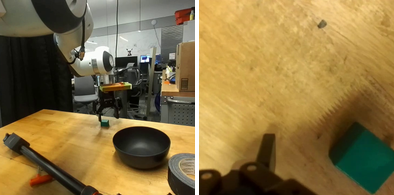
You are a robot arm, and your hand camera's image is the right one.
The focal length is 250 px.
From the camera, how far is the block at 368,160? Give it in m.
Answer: 0.161
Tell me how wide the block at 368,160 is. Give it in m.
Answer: 0.041
